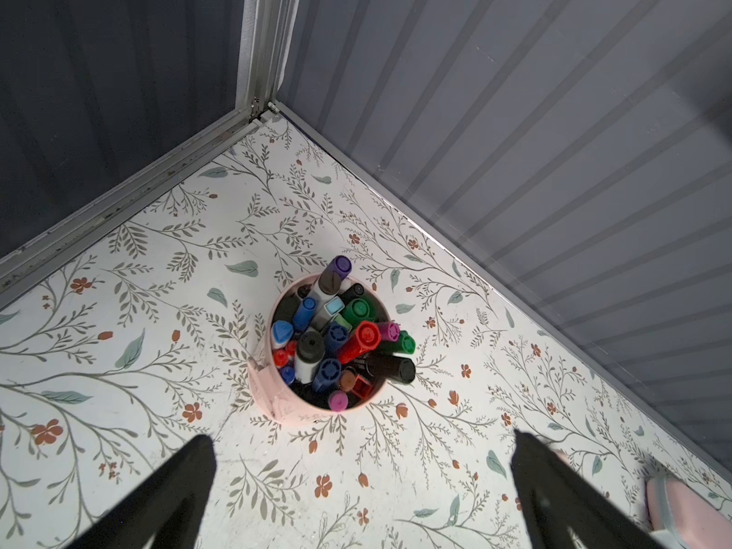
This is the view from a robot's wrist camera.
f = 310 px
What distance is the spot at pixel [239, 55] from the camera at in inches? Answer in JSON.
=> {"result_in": 16.1}
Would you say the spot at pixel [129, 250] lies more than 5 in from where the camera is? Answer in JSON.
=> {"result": true}
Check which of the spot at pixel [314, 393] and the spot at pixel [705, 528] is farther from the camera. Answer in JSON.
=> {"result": "spot at pixel [705, 528]"}
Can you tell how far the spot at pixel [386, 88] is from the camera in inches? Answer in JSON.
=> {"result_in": 15.9}
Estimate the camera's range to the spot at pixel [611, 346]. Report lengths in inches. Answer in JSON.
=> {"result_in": 20.4}
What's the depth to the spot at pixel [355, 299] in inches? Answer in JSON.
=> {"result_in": 7.8}
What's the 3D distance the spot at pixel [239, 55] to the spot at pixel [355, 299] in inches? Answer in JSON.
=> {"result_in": 15.5}
